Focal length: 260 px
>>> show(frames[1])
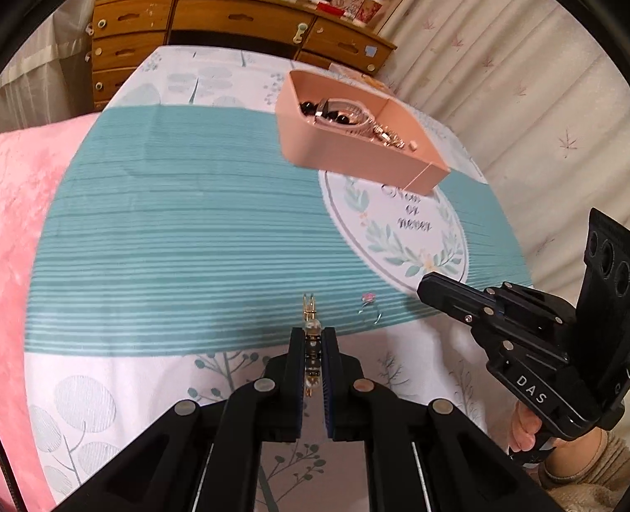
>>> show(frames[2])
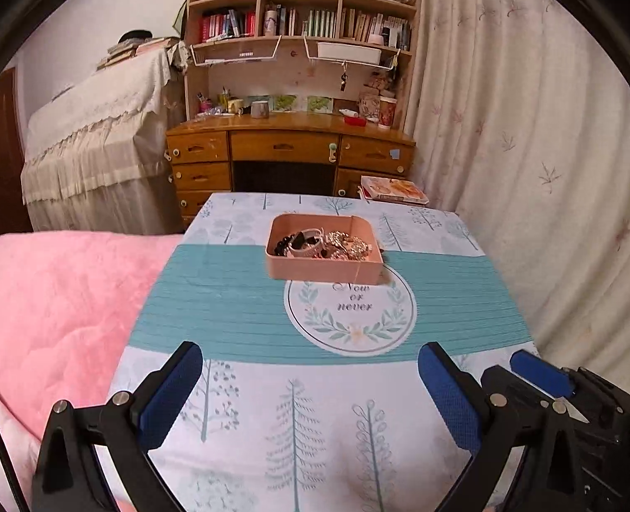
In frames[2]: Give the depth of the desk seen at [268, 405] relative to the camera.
9.7 in
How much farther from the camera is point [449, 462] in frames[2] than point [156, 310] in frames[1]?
2.8 in
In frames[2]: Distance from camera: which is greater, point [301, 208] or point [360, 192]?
Point [360, 192]
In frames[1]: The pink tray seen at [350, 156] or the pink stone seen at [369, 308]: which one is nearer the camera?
The pink stone
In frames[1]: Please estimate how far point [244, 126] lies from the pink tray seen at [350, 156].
4.1 in
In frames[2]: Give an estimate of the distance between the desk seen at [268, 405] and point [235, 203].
18.3 in
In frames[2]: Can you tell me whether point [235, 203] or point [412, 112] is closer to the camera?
Point [235, 203]
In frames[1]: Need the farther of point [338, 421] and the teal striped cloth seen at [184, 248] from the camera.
The teal striped cloth seen at [184, 248]
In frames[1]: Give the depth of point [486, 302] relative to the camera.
5.1 in
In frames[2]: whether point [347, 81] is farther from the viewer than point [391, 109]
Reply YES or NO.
YES
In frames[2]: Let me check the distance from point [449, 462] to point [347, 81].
66.7 in
